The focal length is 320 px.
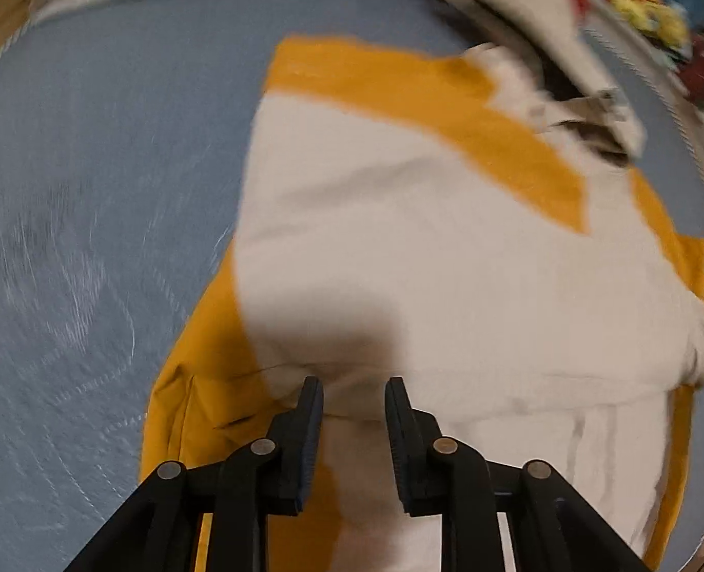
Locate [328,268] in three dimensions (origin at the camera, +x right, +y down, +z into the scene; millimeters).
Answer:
(-12, -9, 159)

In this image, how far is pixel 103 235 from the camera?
6.37 inches

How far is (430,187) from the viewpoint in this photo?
182 millimetres

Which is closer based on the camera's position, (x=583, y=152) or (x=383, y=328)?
(x=383, y=328)

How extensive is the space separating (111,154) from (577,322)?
1.235 ft

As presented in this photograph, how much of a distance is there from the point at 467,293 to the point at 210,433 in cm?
16.0

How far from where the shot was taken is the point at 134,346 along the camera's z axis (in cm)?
15.0

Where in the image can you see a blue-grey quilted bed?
(74, 185)

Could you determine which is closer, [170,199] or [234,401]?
[234,401]

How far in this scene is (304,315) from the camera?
15.2 cm

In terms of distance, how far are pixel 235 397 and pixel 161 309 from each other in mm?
69

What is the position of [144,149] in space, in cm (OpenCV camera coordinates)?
(-15.5, -10.4, 18.3)

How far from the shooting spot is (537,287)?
18.6 centimetres

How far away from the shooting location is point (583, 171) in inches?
9.23

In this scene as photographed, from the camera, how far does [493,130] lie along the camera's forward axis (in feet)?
0.651

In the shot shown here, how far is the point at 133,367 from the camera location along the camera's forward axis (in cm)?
14.6

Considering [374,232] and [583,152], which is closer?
[374,232]

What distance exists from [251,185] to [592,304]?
25.8cm
